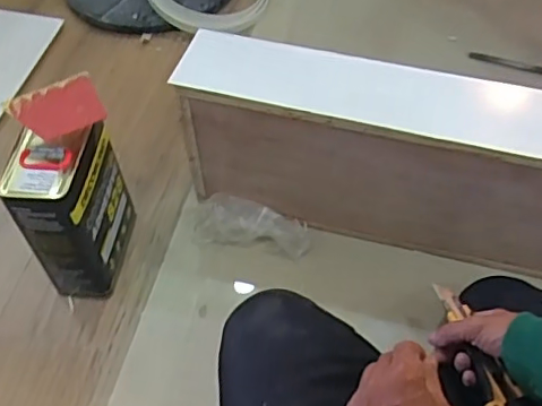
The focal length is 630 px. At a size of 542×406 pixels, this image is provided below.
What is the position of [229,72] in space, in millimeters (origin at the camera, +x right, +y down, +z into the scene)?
(-54, -168, 815)

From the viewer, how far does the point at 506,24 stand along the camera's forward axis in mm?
1366

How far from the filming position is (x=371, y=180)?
0.867 meters

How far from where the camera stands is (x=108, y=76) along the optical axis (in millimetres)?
1250

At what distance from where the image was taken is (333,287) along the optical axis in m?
0.963

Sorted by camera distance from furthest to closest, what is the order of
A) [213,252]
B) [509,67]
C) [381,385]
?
[509,67], [213,252], [381,385]

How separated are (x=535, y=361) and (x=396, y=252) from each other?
0.439 meters

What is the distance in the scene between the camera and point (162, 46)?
1.260m

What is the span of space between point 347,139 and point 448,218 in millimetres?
192

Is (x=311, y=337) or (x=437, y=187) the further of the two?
(x=437, y=187)

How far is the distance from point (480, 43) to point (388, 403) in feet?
3.625

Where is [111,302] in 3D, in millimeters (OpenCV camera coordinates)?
(-219, 137, 881)

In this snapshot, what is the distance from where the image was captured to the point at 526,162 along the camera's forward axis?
2.446 feet

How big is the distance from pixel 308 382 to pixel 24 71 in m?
0.957

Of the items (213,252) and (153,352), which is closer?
(153,352)

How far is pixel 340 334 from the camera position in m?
0.652

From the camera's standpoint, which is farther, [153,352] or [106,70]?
[106,70]

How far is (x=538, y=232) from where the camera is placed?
0.835m

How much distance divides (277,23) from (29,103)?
63.4 cm

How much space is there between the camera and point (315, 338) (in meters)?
0.624

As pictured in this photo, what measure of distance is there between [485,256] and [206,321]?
1.367ft

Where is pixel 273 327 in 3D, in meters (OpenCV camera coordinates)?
(0.002, 0.123, 0.626)

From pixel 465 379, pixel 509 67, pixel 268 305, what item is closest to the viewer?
pixel 465 379
